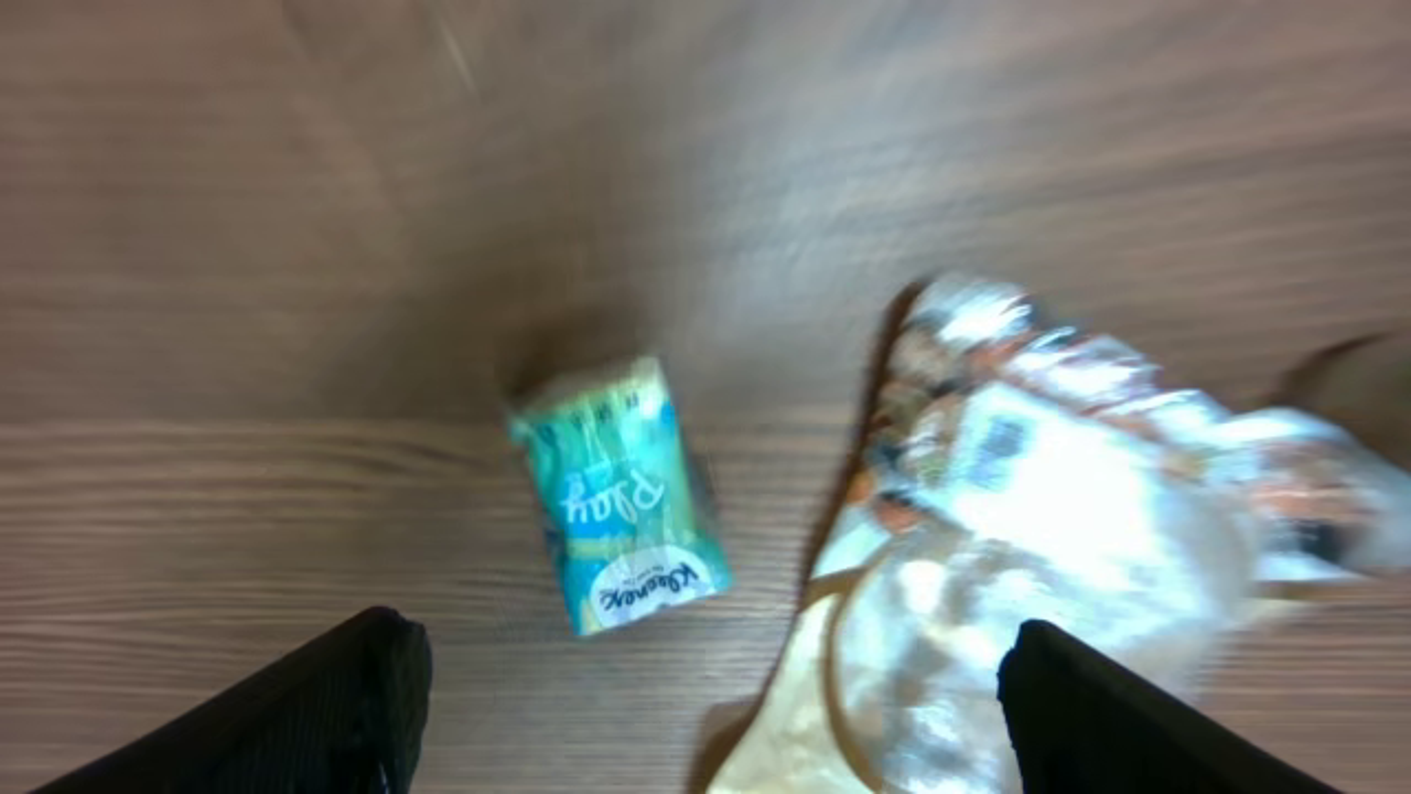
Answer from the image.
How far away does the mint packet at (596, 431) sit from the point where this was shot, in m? approx. 0.197 metres
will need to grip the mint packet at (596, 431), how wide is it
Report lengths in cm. approx. 4.3 centimetres
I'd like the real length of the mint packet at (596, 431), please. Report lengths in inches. approx. 3.0 inches
